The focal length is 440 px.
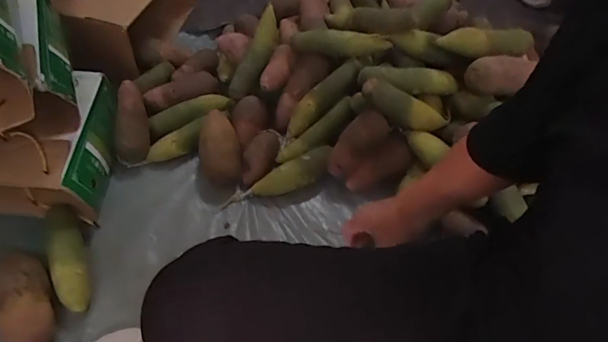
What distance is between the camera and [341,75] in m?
0.95

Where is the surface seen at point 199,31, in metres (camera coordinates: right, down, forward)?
(-0.287, -0.382, 1.197)

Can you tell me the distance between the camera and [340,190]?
898mm

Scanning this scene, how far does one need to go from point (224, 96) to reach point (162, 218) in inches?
12.17

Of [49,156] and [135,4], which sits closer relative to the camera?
[49,156]

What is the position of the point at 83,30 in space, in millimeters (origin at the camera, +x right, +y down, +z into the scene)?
(-455, -290, 897)

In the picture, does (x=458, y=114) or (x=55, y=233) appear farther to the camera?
(x=458, y=114)

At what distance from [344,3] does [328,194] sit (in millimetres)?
544

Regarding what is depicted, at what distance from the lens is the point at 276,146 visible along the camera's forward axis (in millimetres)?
973

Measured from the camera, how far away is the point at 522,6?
54.91 inches

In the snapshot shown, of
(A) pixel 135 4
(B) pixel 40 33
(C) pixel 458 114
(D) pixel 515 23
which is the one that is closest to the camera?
(B) pixel 40 33

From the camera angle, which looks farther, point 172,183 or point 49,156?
point 172,183

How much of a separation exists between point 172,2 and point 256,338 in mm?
1043

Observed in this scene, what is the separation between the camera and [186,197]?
87.9 cm

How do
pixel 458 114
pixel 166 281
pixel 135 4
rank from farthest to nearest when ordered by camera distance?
1. pixel 135 4
2. pixel 458 114
3. pixel 166 281

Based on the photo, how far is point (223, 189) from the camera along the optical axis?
889 millimetres

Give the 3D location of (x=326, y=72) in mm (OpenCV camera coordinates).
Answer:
(50, -219, 982)

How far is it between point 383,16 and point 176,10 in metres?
0.57

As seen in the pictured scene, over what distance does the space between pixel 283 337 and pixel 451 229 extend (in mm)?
476

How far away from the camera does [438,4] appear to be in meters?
0.99

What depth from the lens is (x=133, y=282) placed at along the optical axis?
2.747 feet

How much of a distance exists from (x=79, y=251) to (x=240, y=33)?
0.59 meters

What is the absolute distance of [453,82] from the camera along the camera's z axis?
909mm
